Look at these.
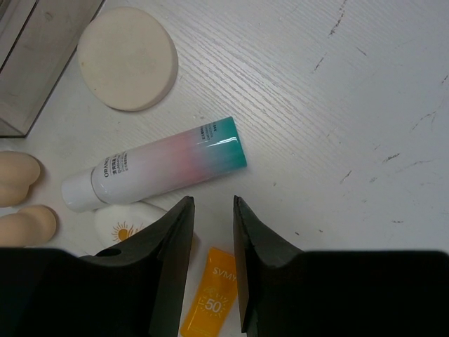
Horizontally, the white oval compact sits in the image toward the left.
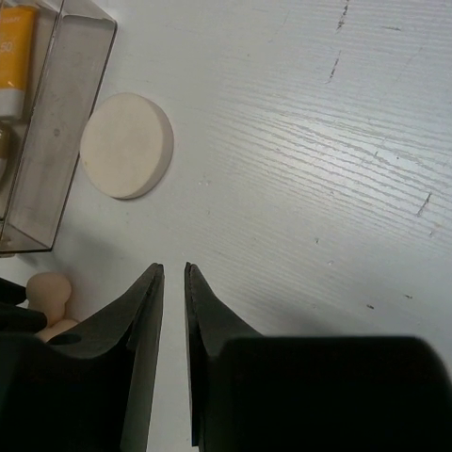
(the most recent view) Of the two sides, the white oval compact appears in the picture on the left.
